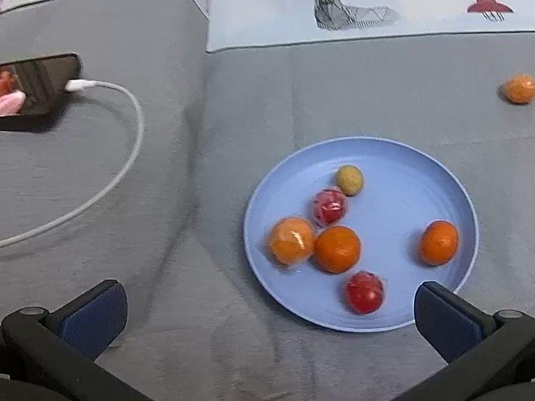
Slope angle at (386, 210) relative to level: 2 degrees
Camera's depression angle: 52 degrees
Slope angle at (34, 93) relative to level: 5 degrees
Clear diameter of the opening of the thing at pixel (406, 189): 184 millimetres
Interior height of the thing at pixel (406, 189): 20 millimetres
